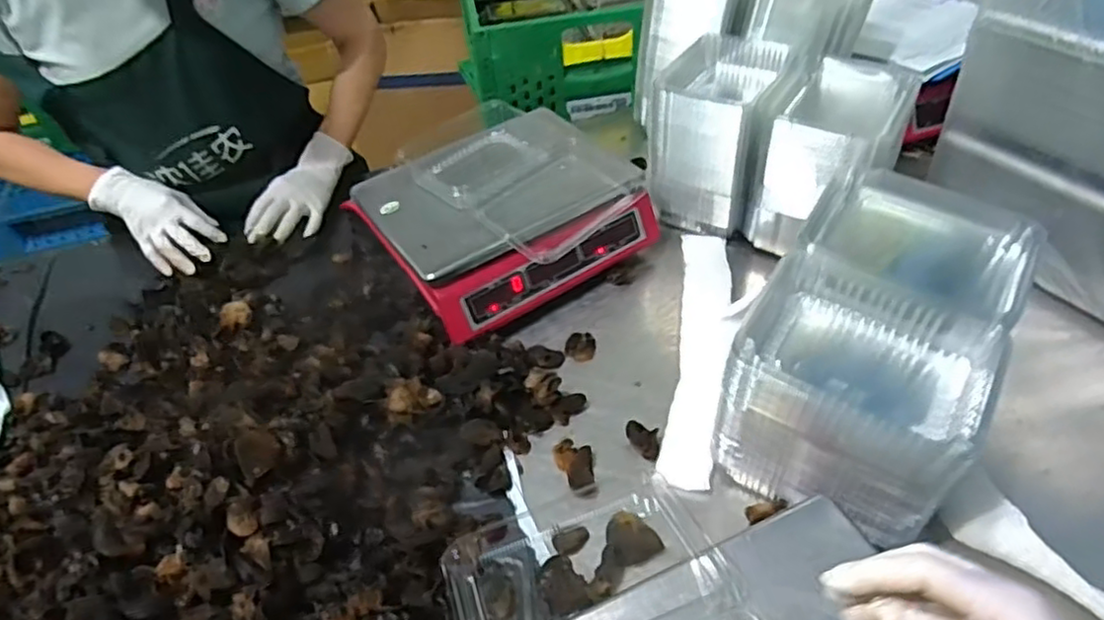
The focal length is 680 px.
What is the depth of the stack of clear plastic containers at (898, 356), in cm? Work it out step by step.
Edges: (985, 203), (867, 540)
Actual span ≈ 30.7 cm
Span in pixels = √((985 − 867)² + (540 − 203)²) = 357 px
Depth = focal length × actual span ÷ span in pixels = 680 × 30.7 ÷ 357 = 58.5 cm
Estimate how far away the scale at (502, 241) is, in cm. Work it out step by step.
Edges: (417, 289), (640, 168)
Actual span ≈ 32.4 cm
Span in pixels = √((640 − 417)² + (289 − 168)²) = 254 px
Depth = focal length × actual span ÷ span in pixels = 680 × 32.4 ÷ 254 = 86.7 cm
